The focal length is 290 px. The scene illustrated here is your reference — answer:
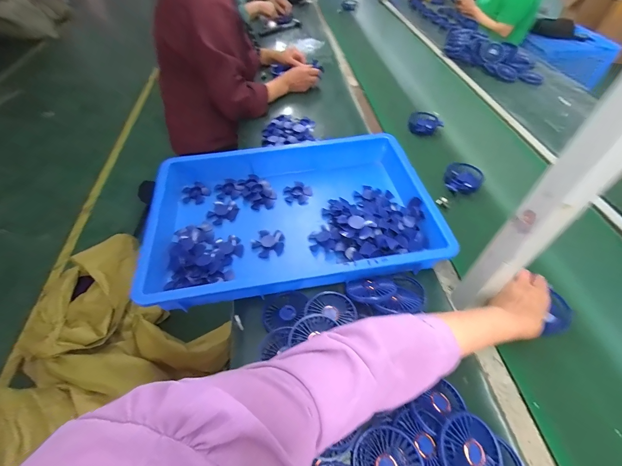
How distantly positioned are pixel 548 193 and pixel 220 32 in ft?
2.80

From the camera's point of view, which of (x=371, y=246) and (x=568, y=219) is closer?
(x=568, y=219)

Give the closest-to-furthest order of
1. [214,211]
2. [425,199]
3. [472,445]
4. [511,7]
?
1. [472,445]
2. [425,199]
3. [214,211]
4. [511,7]

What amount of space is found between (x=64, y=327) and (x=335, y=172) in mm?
970

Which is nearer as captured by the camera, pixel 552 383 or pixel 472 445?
pixel 472 445

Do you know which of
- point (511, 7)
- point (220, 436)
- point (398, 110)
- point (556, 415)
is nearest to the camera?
point (220, 436)

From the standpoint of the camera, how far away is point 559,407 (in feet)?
1.42

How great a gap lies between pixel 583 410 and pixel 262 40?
60.52 inches

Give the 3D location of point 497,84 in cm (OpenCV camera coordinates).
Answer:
(67.8, -53.9, 103.9)

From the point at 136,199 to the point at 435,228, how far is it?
50.29 inches

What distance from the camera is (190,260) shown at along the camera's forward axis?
55.1cm

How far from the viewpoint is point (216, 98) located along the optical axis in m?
0.84

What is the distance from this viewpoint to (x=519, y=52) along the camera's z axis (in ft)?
3.75

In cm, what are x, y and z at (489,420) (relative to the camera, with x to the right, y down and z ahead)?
(25.2, 26.4, 40.4)

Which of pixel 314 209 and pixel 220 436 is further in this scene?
pixel 314 209

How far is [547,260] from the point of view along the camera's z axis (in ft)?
2.10

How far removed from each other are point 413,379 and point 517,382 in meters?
0.26

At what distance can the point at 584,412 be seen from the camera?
1.388 feet

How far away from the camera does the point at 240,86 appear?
829mm

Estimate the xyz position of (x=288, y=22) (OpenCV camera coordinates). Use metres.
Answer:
(-0.104, -0.972, 1.323)

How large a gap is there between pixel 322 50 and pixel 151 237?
41.24 inches

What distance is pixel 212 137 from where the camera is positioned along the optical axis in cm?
120.0

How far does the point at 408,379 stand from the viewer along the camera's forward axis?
0.31 m
